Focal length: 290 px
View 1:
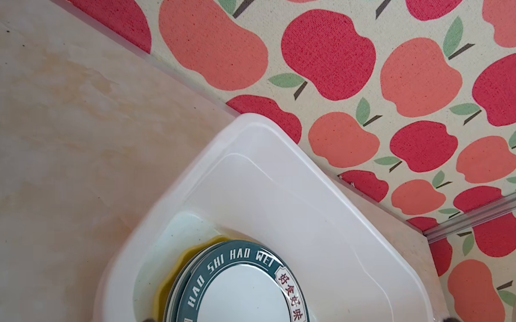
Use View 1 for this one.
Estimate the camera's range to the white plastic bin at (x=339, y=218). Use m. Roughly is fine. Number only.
0.34
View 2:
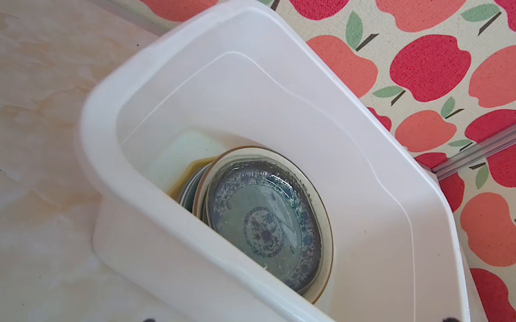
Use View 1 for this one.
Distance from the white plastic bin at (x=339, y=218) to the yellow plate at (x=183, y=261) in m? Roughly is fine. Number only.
0.19
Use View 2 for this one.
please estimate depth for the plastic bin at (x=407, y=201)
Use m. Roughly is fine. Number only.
0.34
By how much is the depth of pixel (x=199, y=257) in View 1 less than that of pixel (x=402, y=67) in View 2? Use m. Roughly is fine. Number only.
0.21
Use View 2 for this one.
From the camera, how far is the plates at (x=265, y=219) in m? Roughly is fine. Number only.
0.33
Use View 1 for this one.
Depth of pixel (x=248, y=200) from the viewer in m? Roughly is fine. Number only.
0.37
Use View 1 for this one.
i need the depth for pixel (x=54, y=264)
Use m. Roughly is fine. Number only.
0.30
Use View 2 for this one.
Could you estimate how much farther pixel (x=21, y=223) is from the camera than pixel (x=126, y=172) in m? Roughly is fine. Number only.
0.12
